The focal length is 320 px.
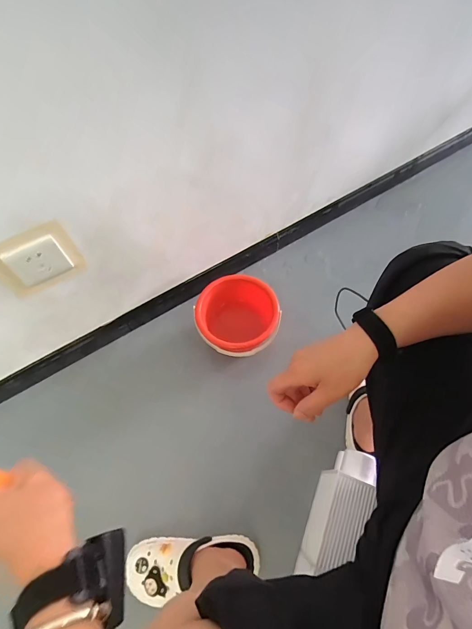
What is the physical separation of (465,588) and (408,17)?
60.0 centimetres

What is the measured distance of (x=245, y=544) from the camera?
619 mm

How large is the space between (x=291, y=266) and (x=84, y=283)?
57.1 cm

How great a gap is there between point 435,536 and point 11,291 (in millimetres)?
691

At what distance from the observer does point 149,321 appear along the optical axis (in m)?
0.879

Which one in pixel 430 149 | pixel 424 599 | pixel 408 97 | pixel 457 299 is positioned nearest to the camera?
pixel 424 599

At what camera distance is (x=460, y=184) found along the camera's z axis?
1.111m

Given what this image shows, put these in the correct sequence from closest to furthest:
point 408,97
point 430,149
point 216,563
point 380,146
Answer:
point 216,563 → point 408,97 → point 380,146 → point 430,149

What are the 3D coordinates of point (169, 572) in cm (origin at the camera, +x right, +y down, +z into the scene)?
(-11.8, 45.8, 57.3)

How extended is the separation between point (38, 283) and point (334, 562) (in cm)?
69.8

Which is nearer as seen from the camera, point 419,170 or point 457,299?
point 457,299

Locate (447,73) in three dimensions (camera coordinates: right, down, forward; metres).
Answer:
(0.468, -0.534, 0.710)

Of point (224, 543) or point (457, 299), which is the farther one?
point (224, 543)

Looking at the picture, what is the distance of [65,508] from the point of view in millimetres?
279

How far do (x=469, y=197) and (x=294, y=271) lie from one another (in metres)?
0.733

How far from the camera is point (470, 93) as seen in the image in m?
0.865

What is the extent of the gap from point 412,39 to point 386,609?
0.722m

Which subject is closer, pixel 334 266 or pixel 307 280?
pixel 307 280

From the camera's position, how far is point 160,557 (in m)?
0.590

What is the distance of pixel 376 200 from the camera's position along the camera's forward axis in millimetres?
1032

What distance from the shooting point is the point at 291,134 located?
64.0 centimetres

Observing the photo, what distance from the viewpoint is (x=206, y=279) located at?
88.4cm

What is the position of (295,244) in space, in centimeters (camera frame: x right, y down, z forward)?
(18.5, -21.6, 99.1)
